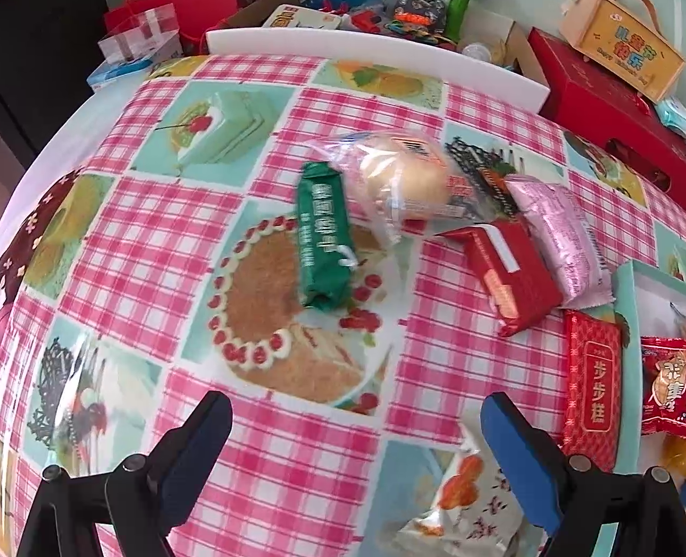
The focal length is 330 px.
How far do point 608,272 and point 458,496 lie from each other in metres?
0.179

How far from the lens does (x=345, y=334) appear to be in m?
0.175

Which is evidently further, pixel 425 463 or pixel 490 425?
pixel 425 463

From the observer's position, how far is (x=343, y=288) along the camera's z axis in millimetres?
148

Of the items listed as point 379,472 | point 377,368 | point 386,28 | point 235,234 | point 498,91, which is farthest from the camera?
point 386,28

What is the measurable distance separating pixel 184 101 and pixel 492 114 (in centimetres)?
28.0

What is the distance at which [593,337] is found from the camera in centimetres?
16.6

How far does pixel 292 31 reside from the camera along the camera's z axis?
0.918ft

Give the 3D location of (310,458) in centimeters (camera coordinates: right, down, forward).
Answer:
(-1.7, 9.0, 14.5)

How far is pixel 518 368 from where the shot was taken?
0.170 meters

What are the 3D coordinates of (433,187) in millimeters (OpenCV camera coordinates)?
(49, -51, 169)

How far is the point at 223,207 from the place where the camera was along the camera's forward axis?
208 mm

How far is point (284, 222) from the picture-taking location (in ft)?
0.668

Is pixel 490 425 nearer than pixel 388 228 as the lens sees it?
Yes

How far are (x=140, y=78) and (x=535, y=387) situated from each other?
0.540m

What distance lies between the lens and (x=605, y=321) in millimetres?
175

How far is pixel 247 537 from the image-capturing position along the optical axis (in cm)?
12.4

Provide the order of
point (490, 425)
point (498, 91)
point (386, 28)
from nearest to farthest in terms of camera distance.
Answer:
1. point (490, 425)
2. point (498, 91)
3. point (386, 28)

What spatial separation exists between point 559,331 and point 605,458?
9.5cm

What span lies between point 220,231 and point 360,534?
7.66 inches

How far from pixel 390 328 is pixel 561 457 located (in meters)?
0.119

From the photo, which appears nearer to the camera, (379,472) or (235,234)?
(379,472)

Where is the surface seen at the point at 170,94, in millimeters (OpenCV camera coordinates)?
(-167, -182, 249)
